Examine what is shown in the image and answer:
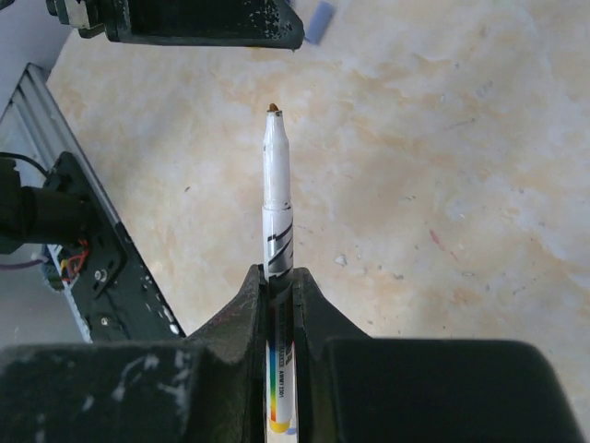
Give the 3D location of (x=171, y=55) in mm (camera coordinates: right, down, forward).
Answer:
(-134, -183, 388)

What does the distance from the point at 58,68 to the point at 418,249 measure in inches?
22.04

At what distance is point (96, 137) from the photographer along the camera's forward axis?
0.450 metres

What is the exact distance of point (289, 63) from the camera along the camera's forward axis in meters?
0.306

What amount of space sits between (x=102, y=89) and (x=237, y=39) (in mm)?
367

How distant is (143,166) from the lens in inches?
15.56

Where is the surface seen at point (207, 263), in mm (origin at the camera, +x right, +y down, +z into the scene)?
(-80, 36, 334)

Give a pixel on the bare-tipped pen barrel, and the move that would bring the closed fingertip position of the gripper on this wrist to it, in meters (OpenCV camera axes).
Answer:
(277, 175), offset (-0.002, -0.035, -0.036)

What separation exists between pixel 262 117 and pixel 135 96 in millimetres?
194

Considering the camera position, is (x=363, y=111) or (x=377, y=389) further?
(x=363, y=111)

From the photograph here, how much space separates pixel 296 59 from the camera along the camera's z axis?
0.993ft

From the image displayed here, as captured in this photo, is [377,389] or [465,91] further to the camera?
[465,91]

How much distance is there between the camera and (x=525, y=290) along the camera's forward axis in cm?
20.6

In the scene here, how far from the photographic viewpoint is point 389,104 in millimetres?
258

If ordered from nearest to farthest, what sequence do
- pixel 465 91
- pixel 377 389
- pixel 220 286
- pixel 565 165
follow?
pixel 377 389
pixel 565 165
pixel 465 91
pixel 220 286

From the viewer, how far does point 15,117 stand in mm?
565

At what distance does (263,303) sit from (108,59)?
1.561ft

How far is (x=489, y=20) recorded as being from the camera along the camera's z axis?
8.99 inches
